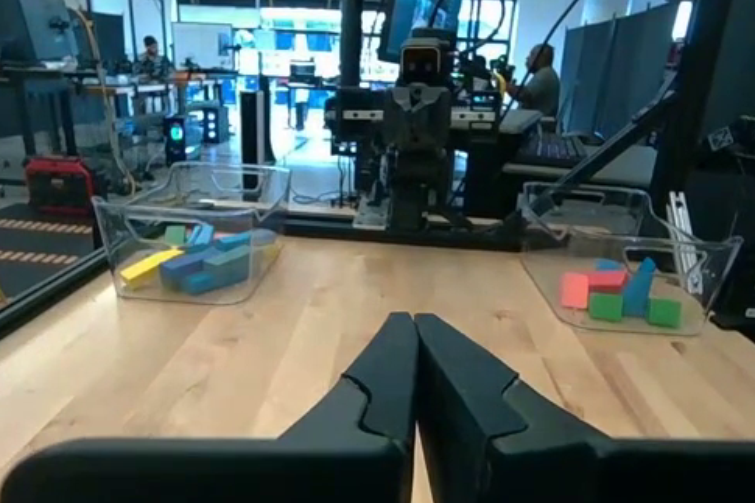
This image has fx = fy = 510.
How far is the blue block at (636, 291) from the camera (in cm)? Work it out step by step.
Actual span ≈ 6.3 cm
Edge pixels: (632, 317), (642, 260)
Span in the image = sqrt((642 - 632)^2 + (317 - 260)^2) = 58 px
Depth = focal length * actual span / span in the image = 510 * 6.3 / 58 = 55.4 cm
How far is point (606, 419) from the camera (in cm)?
38.6
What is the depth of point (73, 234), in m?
3.31
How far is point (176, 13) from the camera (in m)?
4.34
